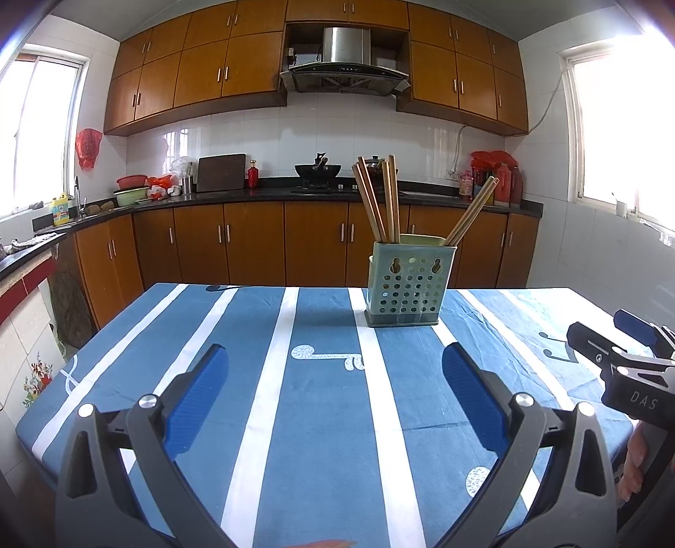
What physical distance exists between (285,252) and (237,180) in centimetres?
82.7

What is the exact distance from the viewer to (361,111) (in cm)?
179.9

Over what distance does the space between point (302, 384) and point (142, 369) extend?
0.23m

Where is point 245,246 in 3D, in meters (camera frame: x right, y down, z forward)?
(-0.570, -0.178, 1.555)

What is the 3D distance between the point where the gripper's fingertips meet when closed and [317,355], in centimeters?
23.6

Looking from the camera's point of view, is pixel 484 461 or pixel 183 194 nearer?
pixel 484 461

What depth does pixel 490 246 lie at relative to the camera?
164.8 cm

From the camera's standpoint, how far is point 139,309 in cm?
41.3

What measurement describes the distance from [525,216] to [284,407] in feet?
6.88

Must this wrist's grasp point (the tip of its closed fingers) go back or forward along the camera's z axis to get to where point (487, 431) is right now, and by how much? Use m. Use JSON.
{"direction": "back", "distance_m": 0.064}

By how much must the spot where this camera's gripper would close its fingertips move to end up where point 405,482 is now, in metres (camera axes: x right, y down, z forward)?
(0.062, 0.151, 0.040)

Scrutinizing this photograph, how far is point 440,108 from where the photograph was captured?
60.69 inches

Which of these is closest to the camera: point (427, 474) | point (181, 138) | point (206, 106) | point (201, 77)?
point (427, 474)

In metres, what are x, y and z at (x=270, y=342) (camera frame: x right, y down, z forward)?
(-0.100, 0.102, 0.374)

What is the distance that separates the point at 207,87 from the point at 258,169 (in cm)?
82.8

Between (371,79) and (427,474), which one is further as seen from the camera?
(371,79)

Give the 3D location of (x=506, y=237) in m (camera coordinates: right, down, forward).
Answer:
(1.271, -0.284, 1.621)

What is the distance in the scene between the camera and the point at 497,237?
1624 mm

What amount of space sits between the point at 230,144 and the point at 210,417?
215.5 centimetres

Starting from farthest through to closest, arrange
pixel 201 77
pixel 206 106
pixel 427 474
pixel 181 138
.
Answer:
pixel 181 138, pixel 206 106, pixel 201 77, pixel 427 474

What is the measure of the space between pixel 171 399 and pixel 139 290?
2063mm

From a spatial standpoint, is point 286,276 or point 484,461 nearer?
point 484,461

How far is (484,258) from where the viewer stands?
5.505 ft

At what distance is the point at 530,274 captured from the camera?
174.0 cm

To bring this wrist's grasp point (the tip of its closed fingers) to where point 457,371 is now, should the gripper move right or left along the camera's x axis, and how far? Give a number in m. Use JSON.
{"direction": "right", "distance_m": 0.053}

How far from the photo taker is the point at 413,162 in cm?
196.8

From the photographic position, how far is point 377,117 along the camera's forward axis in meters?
1.82
